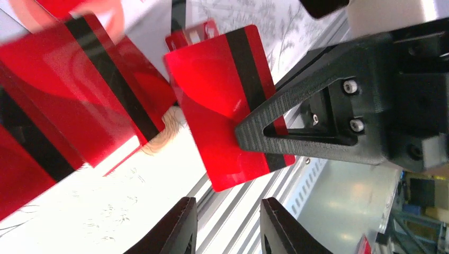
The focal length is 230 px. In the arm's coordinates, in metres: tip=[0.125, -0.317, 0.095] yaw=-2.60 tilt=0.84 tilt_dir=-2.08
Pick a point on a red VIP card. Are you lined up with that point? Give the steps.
Red VIP card: at (218, 70)
Spot straight below the gripper: (141, 171)
Gap right in the picture ≈ 0.021 m
Gap up in the picture ≈ 0.063 m
Picture right, in the arm's axes = (cos(yaw), sin(yaw)) = (cos(-2.60), sin(-2.60)) = (-0.857, -0.516)
Picture up, in the arm's axes = (-sin(yaw), cos(yaw)) = (0.516, -0.857)
Move = gap right · picture right + gap up · picture up = 0.021 · (-0.857, -0.516) + 0.063 · (0.516, -0.857) = (0.015, -0.065) m
Goal = tip + move = (0.125, -0.317) + (0.015, -0.065) = (0.140, -0.382) m
Distance to move = √(0.015² + (-0.065)²) = 0.067 m
Lined up (within 0.02 m)? 0.067 ≥ 0.02, so no
